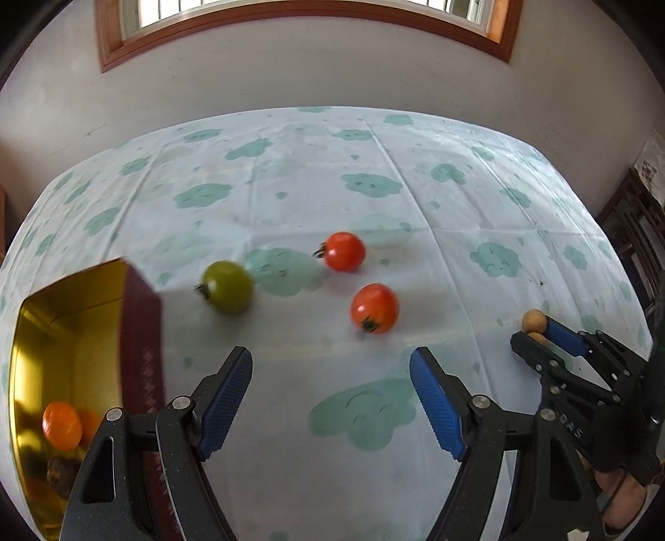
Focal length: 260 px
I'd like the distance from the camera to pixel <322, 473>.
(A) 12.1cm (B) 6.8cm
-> A
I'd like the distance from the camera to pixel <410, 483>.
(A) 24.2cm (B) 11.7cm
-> B
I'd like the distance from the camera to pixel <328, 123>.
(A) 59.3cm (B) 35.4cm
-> B
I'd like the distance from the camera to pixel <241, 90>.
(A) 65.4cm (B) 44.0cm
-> A
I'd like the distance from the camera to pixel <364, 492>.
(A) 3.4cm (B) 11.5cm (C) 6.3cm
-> B
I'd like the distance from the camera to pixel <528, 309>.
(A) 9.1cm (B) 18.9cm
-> B
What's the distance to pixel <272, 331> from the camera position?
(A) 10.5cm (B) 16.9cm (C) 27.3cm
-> B
